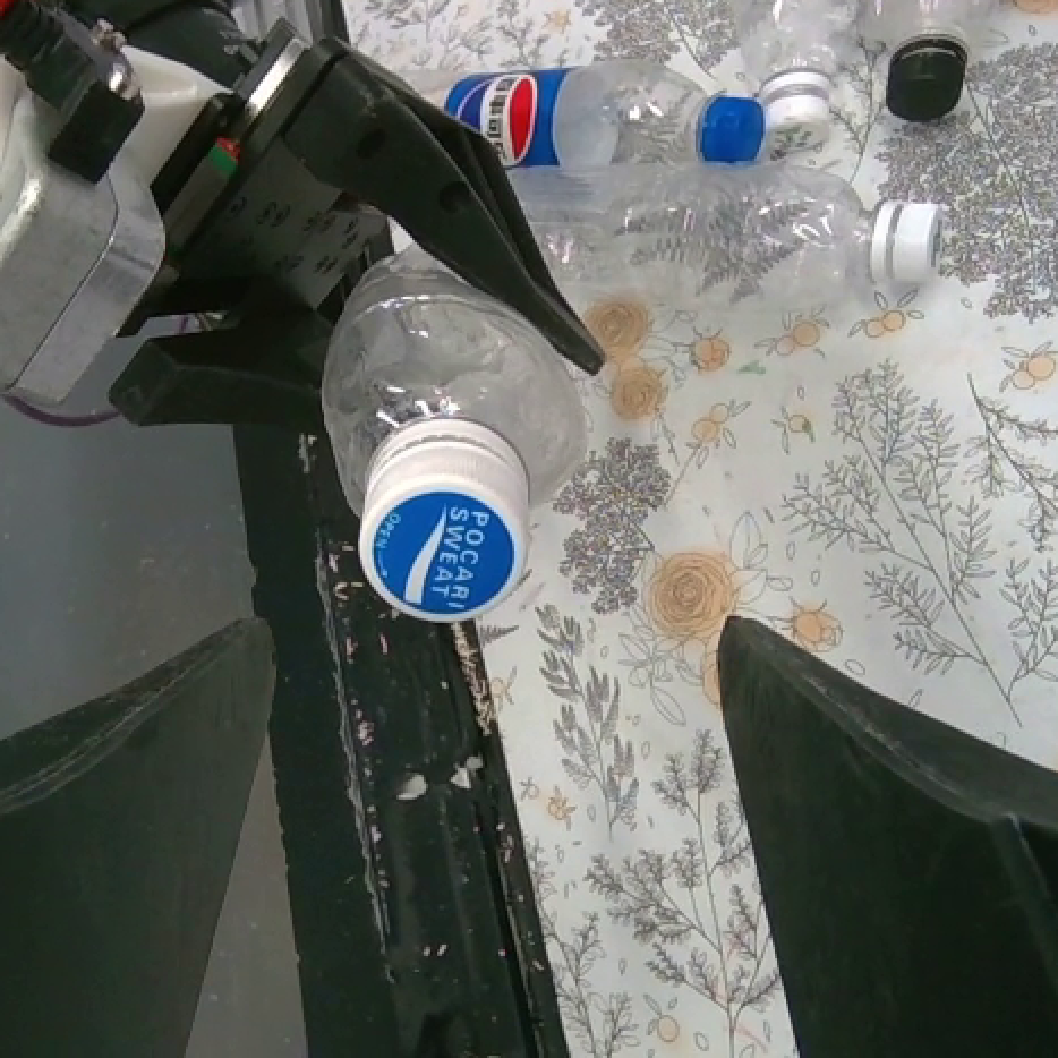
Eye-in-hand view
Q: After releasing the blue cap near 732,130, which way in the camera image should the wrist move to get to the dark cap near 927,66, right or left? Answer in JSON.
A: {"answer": "right"}
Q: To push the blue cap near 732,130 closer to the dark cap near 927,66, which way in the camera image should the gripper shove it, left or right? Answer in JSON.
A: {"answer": "right"}
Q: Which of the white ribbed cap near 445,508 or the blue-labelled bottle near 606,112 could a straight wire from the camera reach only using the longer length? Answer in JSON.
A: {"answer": "the blue-labelled bottle"}
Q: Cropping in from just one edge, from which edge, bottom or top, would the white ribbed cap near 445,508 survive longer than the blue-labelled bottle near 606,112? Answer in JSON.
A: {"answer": "top"}
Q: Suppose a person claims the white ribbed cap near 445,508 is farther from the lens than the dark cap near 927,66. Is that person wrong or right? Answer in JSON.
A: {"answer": "wrong"}
